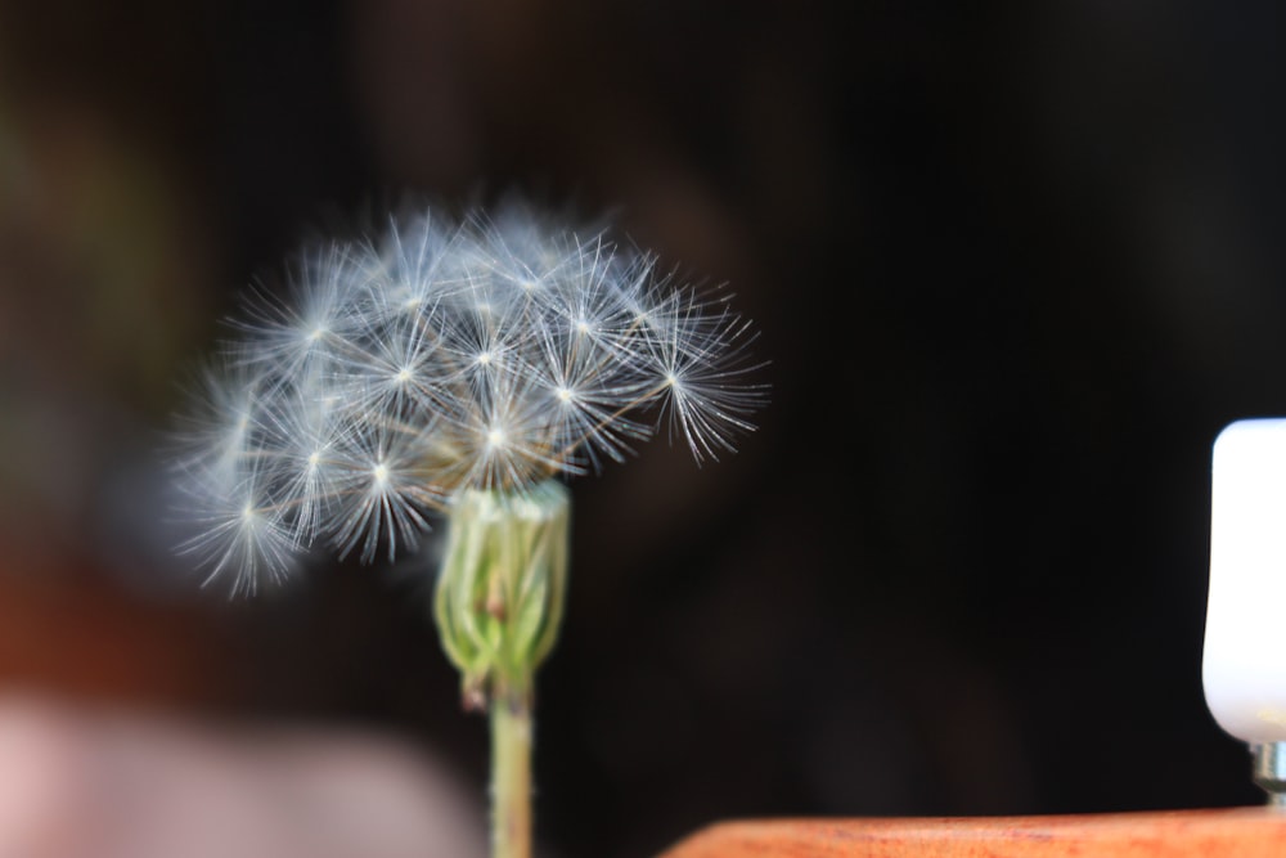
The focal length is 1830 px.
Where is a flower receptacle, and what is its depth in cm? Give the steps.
Position in the image: (503, 588)
Edge pixels: (485, 706), (521, 490)
Apparent size = sqrt((521 - 485)^2 + (706 - 490)^2) = 219 px
Actual size: about 1.4 cm
Distance = focal length * actual size / apparent size = 1830 * 1.4 / 219 = 11.7 cm
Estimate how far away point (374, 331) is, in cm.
12.0
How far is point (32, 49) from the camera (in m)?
0.153
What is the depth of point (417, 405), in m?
0.116
